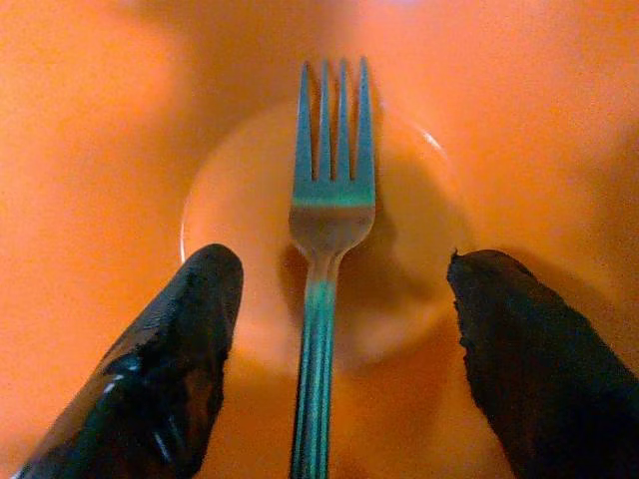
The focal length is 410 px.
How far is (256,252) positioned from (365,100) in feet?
0.188

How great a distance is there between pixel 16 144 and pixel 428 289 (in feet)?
0.420

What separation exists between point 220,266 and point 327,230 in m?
0.033

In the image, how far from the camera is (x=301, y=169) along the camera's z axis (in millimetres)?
119

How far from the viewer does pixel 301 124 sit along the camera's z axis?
0.412ft

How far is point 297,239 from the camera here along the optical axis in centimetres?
11.1

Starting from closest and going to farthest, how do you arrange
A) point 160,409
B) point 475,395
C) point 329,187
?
1. point 160,409
2. point 475,395
3. point 329,187

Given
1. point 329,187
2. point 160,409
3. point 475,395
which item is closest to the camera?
point 160,409

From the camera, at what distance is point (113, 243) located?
125 mm

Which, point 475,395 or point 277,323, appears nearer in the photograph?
point 475,395

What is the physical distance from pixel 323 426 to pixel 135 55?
11.5 centimetres

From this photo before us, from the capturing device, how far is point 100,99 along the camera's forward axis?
0.127 m

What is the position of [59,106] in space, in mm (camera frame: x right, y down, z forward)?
(-78, -40, 123)

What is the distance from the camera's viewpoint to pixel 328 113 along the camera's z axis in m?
0.122

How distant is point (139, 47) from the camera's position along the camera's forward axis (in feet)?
0.395

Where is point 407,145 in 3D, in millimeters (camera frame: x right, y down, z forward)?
(28, -29, 127)

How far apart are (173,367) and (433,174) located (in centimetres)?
9.2

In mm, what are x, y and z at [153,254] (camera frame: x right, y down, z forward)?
(-51, 5, 126)

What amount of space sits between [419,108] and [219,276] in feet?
0.259

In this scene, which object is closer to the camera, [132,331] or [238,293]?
[132,331]

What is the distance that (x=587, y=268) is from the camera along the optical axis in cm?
9.8

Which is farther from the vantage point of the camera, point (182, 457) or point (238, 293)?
point (238, 293)

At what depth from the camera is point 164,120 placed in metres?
0.129
